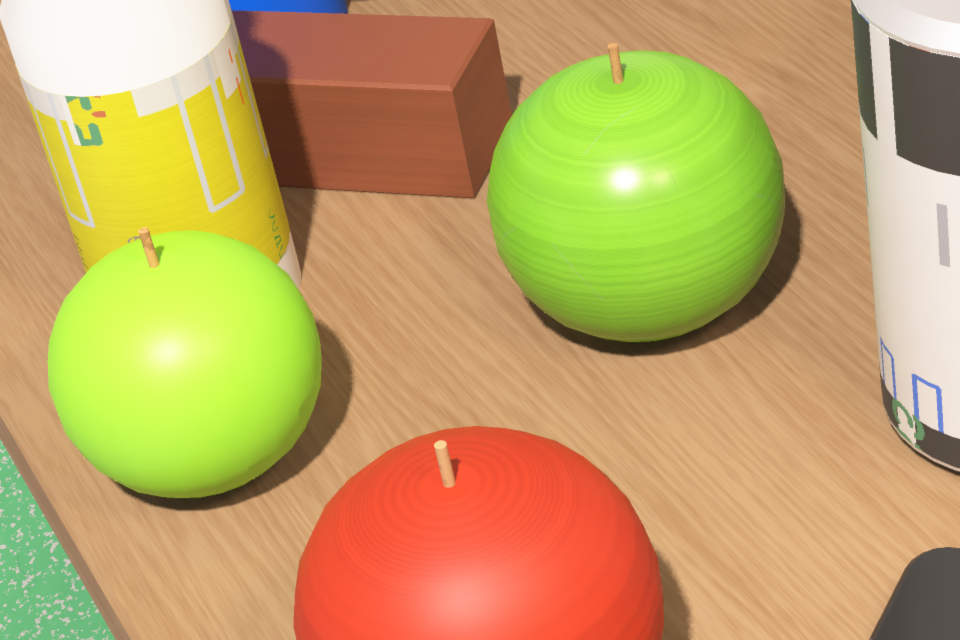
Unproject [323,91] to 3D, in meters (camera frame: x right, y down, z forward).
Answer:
(-0.044, -0.064, 0.648)

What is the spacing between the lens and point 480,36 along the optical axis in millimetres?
652

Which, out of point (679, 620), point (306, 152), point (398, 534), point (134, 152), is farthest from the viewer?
point (306, 152)

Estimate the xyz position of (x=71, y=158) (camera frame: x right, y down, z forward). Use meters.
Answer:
(-0.103, -0.041, 0.586)

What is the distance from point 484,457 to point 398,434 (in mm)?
120

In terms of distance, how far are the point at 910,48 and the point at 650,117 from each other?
9.8cm

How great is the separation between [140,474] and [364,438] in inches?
2.43

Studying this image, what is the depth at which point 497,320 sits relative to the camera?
0.61 metres

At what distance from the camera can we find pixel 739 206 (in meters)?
0.56

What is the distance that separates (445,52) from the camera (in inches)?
25.49

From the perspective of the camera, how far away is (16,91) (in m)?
0.75

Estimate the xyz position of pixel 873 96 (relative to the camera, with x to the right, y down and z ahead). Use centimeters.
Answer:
(8.3, -4.7, 48.7)

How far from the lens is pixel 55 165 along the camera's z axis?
1.954 ft

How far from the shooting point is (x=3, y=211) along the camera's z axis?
692 millimetres

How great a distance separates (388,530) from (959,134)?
5.55 inches

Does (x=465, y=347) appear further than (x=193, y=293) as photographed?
Yes

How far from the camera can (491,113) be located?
0.66 meters

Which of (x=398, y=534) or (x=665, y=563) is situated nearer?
(x=398, y=534)

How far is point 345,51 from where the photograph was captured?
657 millimetres

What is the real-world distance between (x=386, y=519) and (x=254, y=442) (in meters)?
0.10

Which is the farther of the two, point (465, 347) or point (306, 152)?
point (306, 152)

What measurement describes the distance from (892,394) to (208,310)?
0.525 feet

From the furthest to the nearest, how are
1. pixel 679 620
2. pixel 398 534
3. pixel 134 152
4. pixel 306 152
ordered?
pixel 306 152, pixel 134 152, pixel 679 620, pixel 398 534
